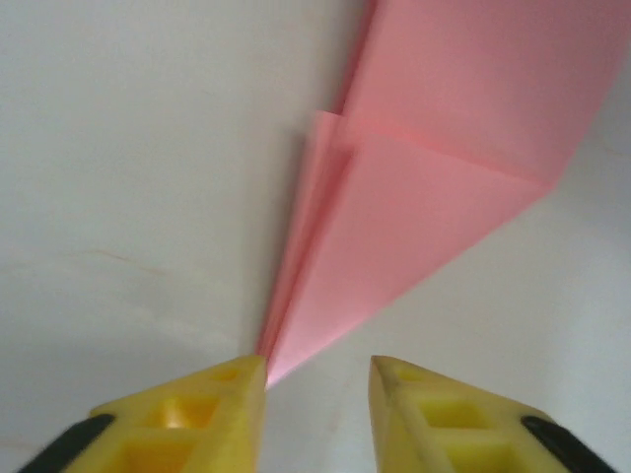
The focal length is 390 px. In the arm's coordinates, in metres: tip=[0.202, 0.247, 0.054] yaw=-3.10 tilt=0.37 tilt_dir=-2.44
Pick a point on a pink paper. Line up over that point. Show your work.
Pink paper: at (474, 98)
Where the gripper would land: (283, 308)
Offset right in the image ≈ 0.066 m
Offset up in the image ≈ 0.069 m
Image right, in the arm's axes = (cos(yaw), sin(yaw)) = (cos(-3.10), sin(-3.10)) = (-0.999, -0.042)
Image up, in the arm's axes = (-sin(yaw), cos(yaw)) = (0.042, -0.999)
Move = offset right × image right + offset up × image up = 0.066 × (-0.999, -0.042) + 0.069 × (0.042, -0.999) = (-0.063, -0.072) m
Target = tip + move = (0.202, 0.247) + (-0.063, -0.072) = (0.139, 0.175) m
Length of the move = √((-0.063)² + (-0.072)²) = 0.096 m
Lined up before the move (within 0.02 m)? 0.096 ≥ 0.02, so no
